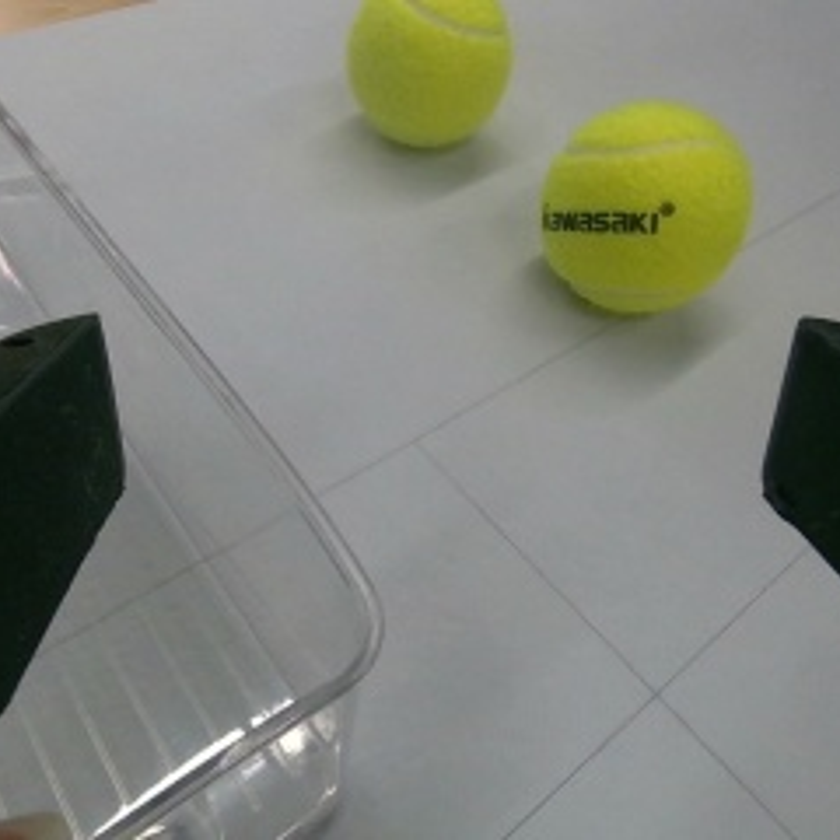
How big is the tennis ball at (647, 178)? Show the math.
Real size ≈ 6.2 cm
Endpoints: (647, 103), (647, 309)
Apparent size = 309 − 103 = 206 px
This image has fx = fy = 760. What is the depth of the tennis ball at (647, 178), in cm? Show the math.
Depth = focal length × real size / apparent size = 760 × 6.2 / 206 = 22.9 cm
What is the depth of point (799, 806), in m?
0.166
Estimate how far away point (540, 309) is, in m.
0.261
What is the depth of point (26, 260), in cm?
24.9
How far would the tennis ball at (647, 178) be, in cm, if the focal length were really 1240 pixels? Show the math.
Depth = focal length × real size / apparent size = 1240 × 6.2 / 206 = 37.3 cm
